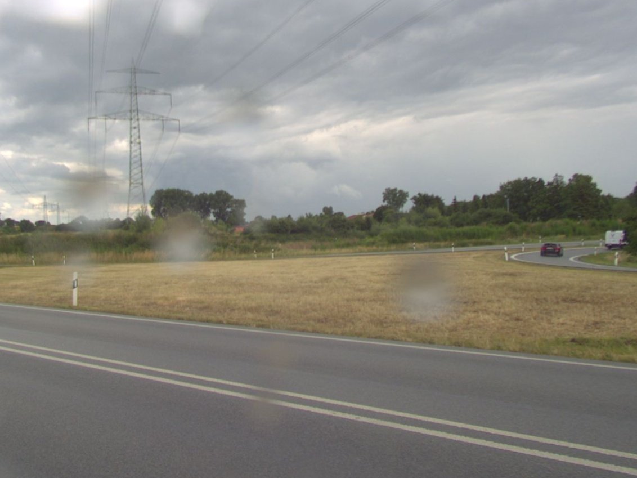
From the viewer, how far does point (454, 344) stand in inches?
376

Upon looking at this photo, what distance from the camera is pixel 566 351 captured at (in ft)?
29.0

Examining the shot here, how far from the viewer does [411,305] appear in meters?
14.9

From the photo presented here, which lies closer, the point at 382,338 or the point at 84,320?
the point at 382,338

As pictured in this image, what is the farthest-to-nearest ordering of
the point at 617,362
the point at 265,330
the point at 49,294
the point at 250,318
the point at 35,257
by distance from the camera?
the point at 35,257
the point at 49,294
the point at 250,318
the point at 265,330
the point at 617,362

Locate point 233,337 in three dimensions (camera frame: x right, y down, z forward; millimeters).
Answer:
(-1534, 1718, 9934)

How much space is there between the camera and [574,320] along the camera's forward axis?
12.3 meters

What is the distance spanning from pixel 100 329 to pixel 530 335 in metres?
8.31

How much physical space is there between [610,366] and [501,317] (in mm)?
5434

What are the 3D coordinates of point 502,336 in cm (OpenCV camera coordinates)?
(328, 173, 1091)

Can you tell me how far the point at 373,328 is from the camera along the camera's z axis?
1205 centimetres

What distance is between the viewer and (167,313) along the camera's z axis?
14972mm

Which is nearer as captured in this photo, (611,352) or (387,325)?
(611,352)

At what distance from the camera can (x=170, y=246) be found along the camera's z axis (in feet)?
251

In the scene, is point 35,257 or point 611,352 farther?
point 35,257

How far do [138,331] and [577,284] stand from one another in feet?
53.3

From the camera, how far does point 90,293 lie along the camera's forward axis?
21872 mm

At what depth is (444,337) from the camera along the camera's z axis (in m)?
10.9

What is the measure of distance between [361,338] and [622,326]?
4.82 m

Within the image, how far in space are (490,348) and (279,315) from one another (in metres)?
6.23

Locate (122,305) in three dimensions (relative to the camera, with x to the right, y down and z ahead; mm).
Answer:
(-6218, 2070, 17106)

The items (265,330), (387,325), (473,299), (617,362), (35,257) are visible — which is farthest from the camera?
(35,257)

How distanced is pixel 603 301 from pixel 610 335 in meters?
5.38
